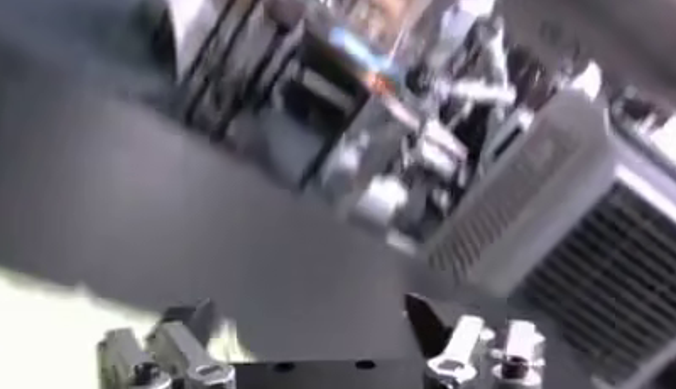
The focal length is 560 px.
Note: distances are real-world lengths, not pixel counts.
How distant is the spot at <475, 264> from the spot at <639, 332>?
42.2 cm

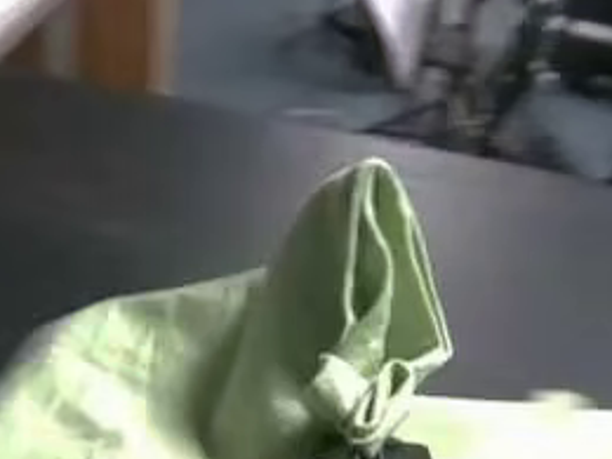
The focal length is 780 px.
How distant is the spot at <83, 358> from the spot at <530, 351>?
24.7 cm

